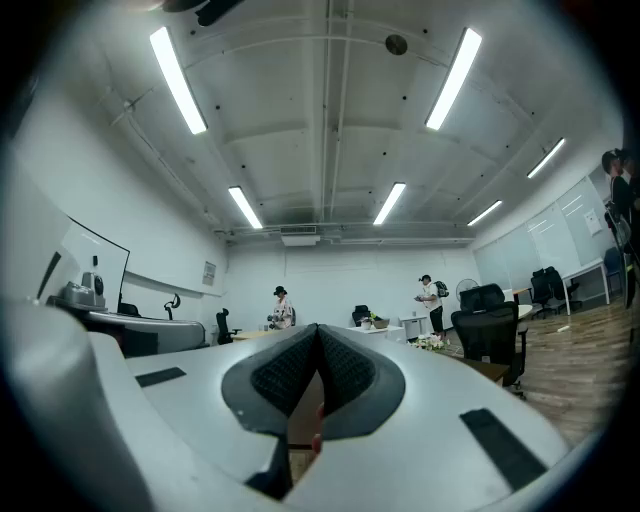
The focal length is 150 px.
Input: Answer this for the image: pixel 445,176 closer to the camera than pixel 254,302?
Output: yes
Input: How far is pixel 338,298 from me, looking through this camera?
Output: 404 centimetres
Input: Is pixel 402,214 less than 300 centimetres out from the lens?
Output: no
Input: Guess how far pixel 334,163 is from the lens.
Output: 268 centimetres
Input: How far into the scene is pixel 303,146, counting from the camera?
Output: 224 centimetres
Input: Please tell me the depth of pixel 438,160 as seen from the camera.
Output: 250 centimetres
